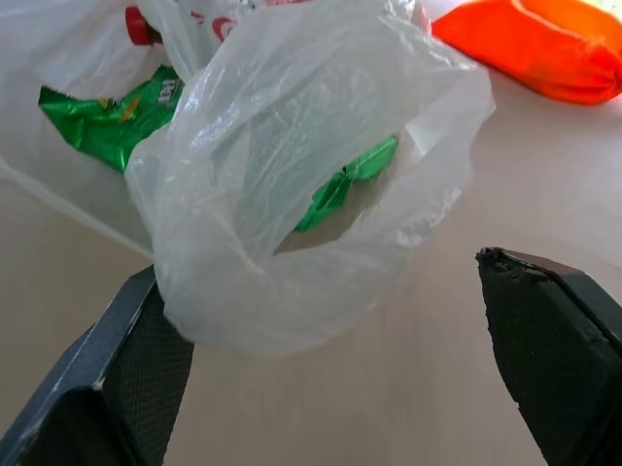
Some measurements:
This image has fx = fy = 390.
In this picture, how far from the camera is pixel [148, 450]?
2.5 in
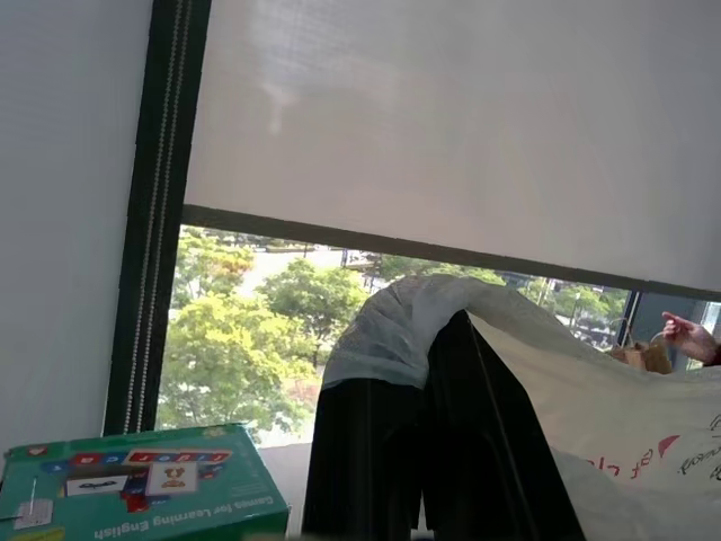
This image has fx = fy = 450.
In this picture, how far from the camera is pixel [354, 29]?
25.9 in
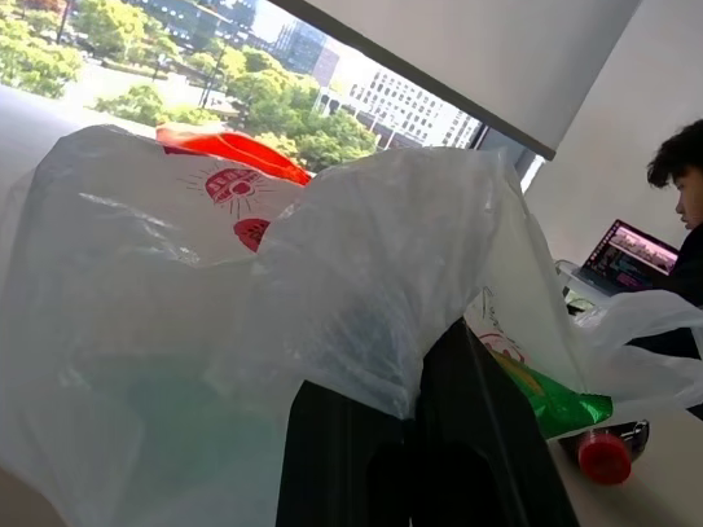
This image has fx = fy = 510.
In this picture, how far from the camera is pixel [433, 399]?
2.6 in
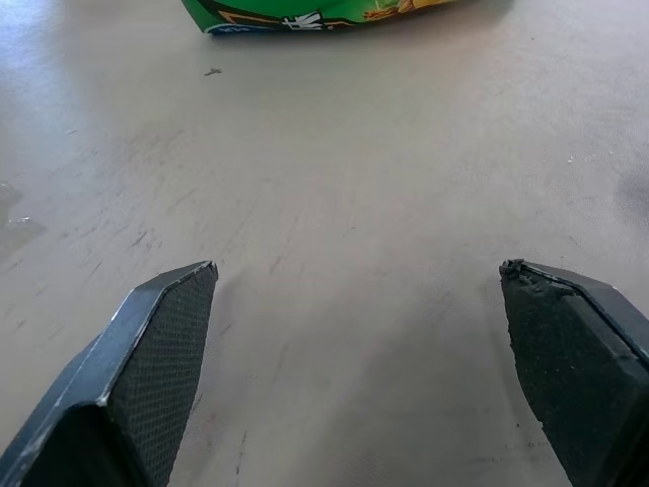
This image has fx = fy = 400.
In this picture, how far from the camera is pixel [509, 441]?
3.3 in
